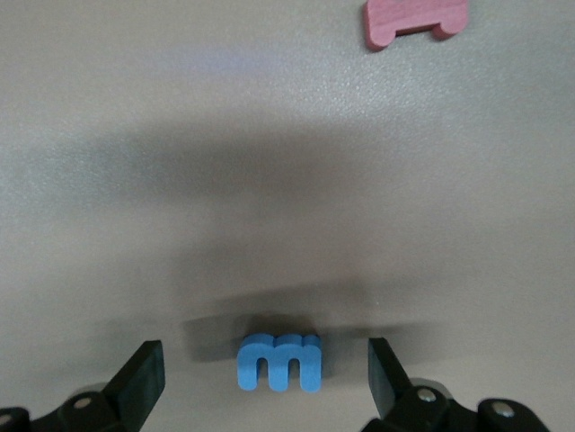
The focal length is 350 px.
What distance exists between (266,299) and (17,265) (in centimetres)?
11.1

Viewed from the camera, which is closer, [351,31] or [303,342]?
[351,31]

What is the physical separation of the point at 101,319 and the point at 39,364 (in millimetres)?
41

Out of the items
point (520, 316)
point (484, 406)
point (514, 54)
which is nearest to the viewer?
point (484, 406)

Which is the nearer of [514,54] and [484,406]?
[484,406]

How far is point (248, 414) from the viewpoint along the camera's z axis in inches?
6.50

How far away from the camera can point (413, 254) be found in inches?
5.62

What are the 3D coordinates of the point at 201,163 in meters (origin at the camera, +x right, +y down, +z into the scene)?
(-0.035, -0.021, 0.137)

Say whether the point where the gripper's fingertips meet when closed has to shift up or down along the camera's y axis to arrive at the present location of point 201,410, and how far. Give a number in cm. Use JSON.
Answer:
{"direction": "down", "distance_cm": 3.3}

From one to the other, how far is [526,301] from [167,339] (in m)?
0.158

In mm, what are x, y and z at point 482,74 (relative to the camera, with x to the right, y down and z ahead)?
(70, -52, 125)

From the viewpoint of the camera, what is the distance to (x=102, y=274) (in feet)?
0.494

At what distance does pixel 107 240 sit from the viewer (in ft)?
0.481

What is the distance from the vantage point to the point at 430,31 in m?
0.123

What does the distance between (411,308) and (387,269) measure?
0.069ft

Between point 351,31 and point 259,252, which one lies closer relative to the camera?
point 351,31

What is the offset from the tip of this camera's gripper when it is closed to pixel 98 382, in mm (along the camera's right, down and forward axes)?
(-81, 20, 2)

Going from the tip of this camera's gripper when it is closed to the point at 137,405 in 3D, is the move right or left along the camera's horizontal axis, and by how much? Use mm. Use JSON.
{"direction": "left", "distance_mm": 44}

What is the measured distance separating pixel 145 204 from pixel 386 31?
0.368 ft

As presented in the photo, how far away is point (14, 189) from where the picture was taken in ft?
0.469

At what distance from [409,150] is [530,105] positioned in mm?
46

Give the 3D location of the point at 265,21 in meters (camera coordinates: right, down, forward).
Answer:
(-0.009, -0.071, 0.124)

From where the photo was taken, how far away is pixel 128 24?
12.7 centimetres

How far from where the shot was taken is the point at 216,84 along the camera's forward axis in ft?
0.428

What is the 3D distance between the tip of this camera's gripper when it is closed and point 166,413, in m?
0.060

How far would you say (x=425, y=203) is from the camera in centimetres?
13.7

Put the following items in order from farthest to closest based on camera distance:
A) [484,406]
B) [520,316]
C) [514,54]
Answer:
[520,316] → [514,54] → [484,406]
